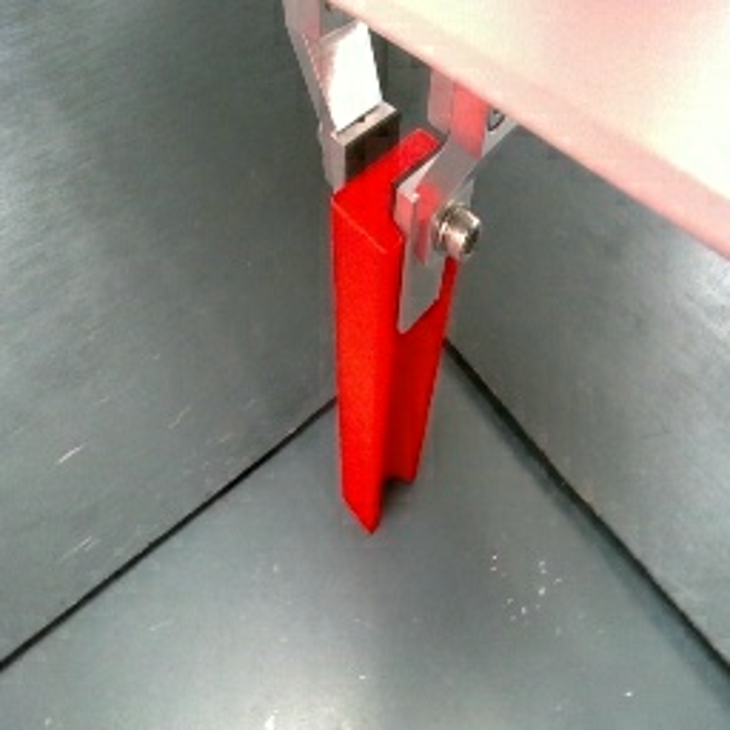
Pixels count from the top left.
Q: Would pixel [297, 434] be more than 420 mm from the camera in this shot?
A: No.
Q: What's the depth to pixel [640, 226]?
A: Approximately 227 mm.
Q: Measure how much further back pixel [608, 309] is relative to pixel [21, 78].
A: Approximately 37 mm.
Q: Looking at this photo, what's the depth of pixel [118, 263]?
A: Approximately 215 mm.
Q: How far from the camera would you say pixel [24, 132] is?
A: Approximately 196 mm.
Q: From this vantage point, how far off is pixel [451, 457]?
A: Approximately 258 mm.
